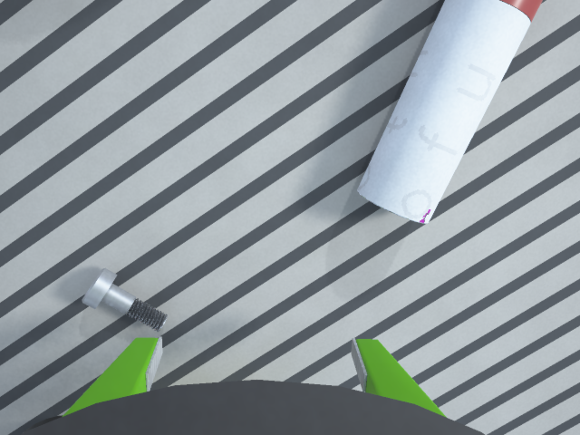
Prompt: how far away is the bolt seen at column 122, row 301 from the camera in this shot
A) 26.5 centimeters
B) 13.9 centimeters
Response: B)

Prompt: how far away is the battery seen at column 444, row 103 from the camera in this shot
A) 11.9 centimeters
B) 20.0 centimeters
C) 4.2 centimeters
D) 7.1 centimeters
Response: A)

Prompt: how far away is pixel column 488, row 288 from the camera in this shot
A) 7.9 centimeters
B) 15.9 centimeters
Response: B)

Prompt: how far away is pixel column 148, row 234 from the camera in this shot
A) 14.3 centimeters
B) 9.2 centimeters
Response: A)

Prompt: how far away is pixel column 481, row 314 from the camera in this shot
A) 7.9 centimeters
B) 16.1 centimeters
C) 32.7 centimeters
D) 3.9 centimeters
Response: B)

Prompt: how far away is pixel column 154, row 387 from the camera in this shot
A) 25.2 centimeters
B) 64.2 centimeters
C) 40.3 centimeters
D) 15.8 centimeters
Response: D)

